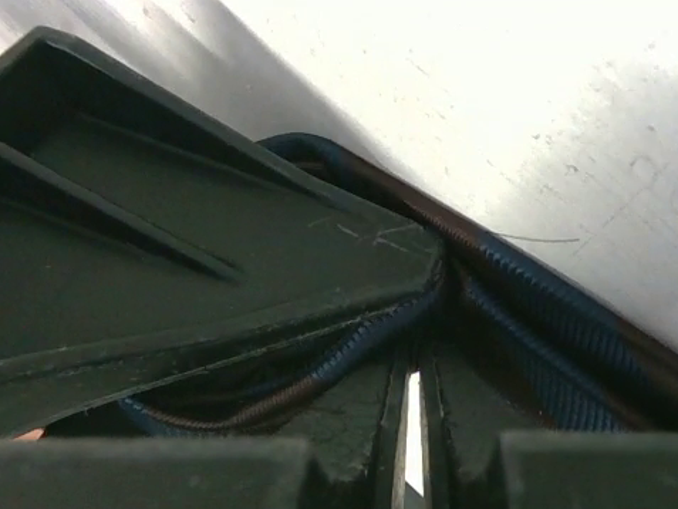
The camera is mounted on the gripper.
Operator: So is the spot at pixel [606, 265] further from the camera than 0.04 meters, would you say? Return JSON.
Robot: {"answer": true}
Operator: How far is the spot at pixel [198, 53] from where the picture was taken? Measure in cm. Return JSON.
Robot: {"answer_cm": 14.6}
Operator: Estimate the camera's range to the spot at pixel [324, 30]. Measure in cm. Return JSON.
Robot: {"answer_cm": 10.4}
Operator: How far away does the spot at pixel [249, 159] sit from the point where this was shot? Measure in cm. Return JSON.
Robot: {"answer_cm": 11.5}
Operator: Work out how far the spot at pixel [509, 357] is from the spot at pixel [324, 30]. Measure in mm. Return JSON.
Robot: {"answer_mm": 65}
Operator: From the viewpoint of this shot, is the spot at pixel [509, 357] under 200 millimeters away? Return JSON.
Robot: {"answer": true}
